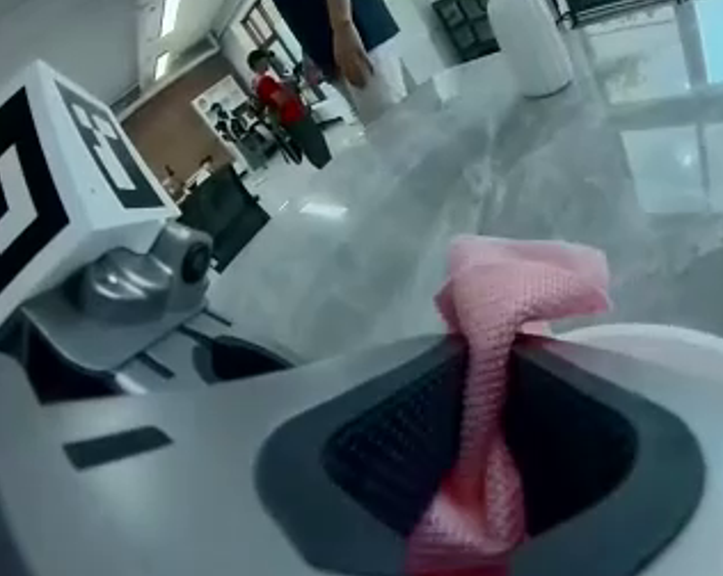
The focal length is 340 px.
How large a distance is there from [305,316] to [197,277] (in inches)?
5.21

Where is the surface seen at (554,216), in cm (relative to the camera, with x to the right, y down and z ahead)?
(11.0, -3.7, 17.6)

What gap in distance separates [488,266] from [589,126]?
184 mm

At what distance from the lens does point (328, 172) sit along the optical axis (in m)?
0.50

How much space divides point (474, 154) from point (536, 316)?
0.721ft

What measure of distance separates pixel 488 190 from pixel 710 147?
155 mm

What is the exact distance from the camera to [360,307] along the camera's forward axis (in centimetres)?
25.0

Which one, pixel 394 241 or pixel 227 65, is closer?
pixel 394 241

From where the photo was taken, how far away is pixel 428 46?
2548 millimetres

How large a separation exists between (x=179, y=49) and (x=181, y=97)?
67.7 centimetres

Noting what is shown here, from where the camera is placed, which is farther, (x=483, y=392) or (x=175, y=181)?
(x=175, y=181)

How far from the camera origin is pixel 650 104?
0.16m

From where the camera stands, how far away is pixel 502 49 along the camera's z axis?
0.827 feet

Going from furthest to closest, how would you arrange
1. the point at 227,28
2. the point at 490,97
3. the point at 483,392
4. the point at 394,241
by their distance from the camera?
the point at 227,28 > the point at 490,97 > the point at 394,241 > the point at 483,392

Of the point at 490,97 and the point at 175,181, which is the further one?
the point at 175,181

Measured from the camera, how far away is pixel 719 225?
0.10m

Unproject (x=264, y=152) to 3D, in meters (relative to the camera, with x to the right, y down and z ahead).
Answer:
(-1.391, -1.731, 4.593)

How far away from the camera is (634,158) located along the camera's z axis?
0.15 m

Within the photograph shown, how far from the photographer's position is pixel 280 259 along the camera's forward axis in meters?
0.40

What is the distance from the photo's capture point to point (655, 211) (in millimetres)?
128

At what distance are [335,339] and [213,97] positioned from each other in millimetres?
5324

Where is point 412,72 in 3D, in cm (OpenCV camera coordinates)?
(37.4, -198.6, 279.3)

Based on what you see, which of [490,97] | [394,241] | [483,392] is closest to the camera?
[483,392]
